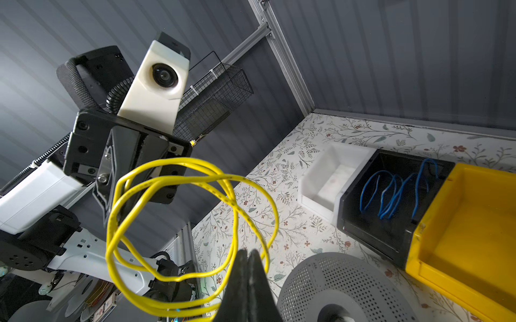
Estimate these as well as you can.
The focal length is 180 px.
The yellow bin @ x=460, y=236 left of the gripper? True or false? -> false
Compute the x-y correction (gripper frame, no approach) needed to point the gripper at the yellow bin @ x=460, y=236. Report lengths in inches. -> right: 13.5, down: 5.9
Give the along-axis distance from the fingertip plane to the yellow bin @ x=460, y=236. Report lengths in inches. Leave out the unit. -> 5.5
